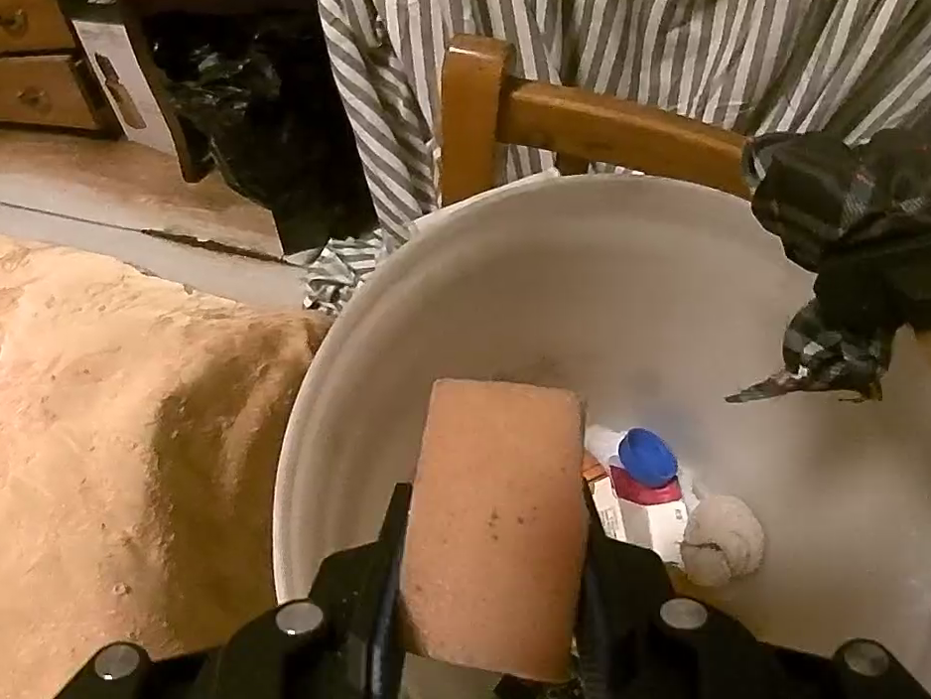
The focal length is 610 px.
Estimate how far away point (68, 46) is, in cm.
80.0
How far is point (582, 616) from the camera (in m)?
0.09
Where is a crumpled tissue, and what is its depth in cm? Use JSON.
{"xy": [724, 540], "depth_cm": 33.7}
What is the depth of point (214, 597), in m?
0.21
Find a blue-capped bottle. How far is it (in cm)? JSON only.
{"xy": [646, 470], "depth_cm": 37.2}
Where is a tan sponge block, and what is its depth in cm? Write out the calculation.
Location: (495, 524)
Endpoints: (409, 518), (585, 539)
Size in pixels = √((585 - 409)² + (539 - 518)²) = 177 px
Actual size ≈ 2.8 cm
Distance from the camera = focal length × actual size / size in pixels = 610 × 2.8 / 177 = 9.6 cm
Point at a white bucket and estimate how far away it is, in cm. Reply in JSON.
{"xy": [832, 564], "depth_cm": 25.1}
